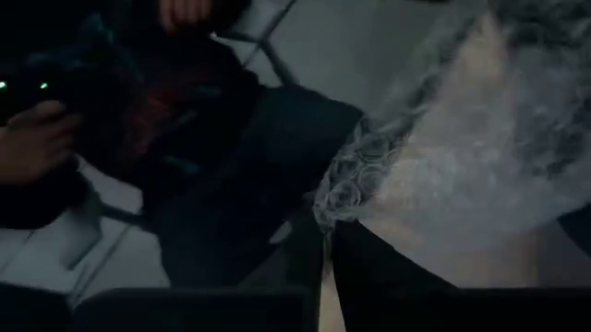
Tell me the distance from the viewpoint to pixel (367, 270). 64 millimetres
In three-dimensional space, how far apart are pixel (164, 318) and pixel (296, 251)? 38 millimetres
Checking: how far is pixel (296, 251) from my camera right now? 69 millimetres
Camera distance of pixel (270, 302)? 34 millimetres
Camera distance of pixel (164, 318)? 34 millimetres
